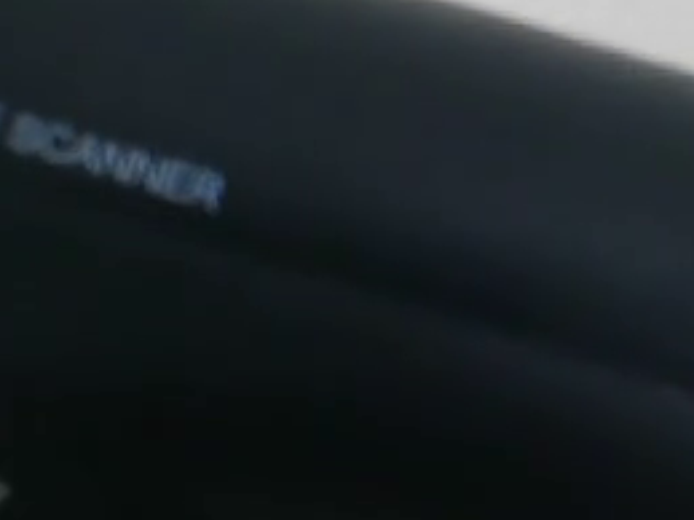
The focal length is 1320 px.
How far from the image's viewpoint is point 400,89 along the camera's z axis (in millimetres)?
74

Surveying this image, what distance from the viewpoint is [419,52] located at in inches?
2.98

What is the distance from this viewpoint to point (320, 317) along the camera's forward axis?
0.235 feet

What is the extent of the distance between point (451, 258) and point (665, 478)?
0.02m

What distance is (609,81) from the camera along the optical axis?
0.08 meters

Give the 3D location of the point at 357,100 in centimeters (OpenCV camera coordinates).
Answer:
(0.1, -0.9, 7.3)

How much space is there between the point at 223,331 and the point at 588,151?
2.3 centimetres

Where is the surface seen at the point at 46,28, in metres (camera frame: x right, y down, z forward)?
(-0.016, -0.013, 0.073)

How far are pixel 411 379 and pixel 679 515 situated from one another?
0.02 meters

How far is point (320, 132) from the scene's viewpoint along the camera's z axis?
0.07 metres

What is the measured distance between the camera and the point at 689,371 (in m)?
0.07

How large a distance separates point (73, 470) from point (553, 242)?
0.03m

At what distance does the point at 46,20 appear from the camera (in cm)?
7.3

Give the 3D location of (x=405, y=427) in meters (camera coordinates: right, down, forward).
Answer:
(0.003, 0.009, 0.073)

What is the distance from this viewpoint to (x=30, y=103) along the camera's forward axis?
0.237 feet

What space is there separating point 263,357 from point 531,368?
1.5cm

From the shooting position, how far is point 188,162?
7.2 centimetres
